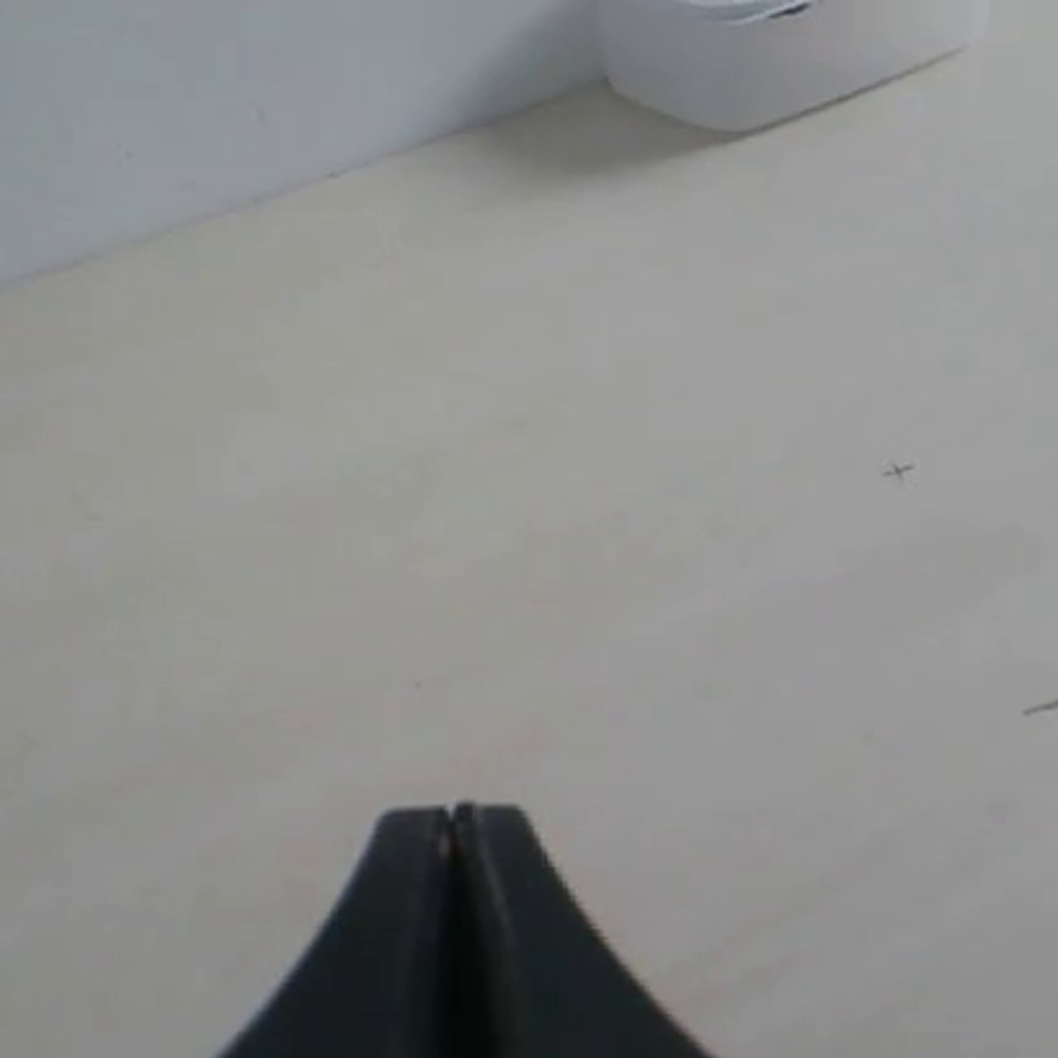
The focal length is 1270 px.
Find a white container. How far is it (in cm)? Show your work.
Location: (780, 45)
Opposite edges: (605, 67), (919, 67)
Size in pixels = 919 − 605 = 314 px
Physical size ≈ 16.2 cm
Distance from the camera = focal length × physical size ÷ size in pixels = 1270 × 16.2 ÷ 314 = 65.5 cm
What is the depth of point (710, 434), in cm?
44.1
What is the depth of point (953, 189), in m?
0.551
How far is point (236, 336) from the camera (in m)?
0.560
